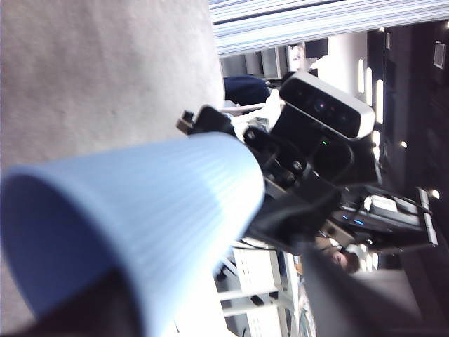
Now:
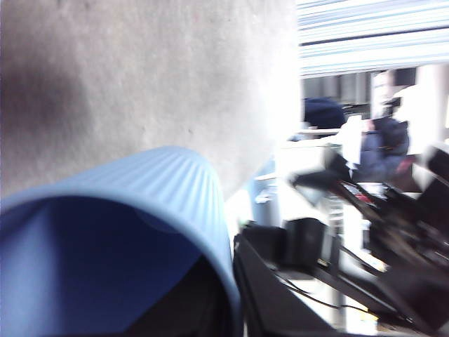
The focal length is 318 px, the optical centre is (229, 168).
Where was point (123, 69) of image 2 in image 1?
[32, 54]
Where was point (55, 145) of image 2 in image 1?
out of view
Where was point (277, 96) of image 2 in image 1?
[198, 73]
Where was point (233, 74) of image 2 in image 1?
[149, 53]
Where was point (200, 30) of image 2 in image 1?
[108, 10]
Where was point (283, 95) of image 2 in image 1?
[203, 72]
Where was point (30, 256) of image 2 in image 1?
out of view
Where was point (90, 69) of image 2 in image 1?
out of view
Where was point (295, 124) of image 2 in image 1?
[220, 100]
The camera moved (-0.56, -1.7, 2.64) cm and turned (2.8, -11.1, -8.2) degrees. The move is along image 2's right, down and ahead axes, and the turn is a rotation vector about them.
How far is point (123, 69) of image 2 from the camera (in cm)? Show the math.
In image 1: (32, 54)
Lens distortion: small
With the camera's turn undone = (32, 54) rotated by (-2.8, 11.1, 8.2) degrees = (126, 60)
Shift in y = 60 - 69 = -9 px, too small to triangulate
Estimated depth ≈ 28.1 cm
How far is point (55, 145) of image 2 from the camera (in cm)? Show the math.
In image 1: out of view, so can't triangulate
Estimated depth ≈ 22.8 cm
